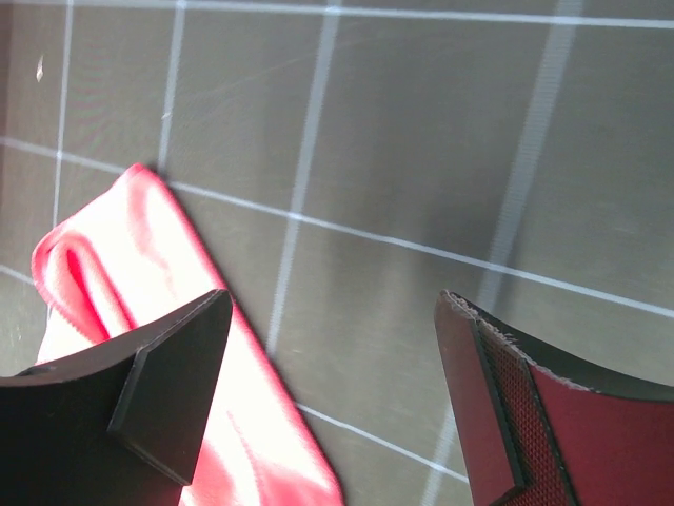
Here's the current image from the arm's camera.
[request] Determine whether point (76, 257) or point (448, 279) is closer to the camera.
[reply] point (448, 279)
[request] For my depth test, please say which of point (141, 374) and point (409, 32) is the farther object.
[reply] point (409, 32)
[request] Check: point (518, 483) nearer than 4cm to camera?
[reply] No
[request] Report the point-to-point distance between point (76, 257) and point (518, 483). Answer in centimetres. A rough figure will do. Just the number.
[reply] 31
